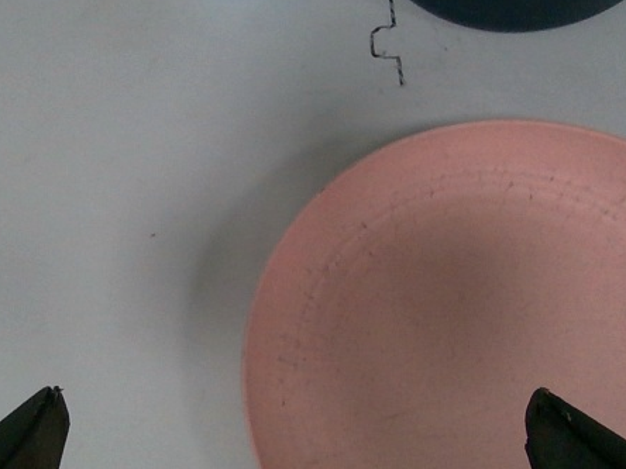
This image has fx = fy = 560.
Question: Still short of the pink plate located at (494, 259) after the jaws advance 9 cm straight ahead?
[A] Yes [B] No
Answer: [A]

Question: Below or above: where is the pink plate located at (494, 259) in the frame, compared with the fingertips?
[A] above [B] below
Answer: [A]

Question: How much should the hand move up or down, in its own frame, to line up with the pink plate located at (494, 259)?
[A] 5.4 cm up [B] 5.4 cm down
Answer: [B]

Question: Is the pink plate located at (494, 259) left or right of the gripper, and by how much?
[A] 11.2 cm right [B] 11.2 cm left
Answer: [A]

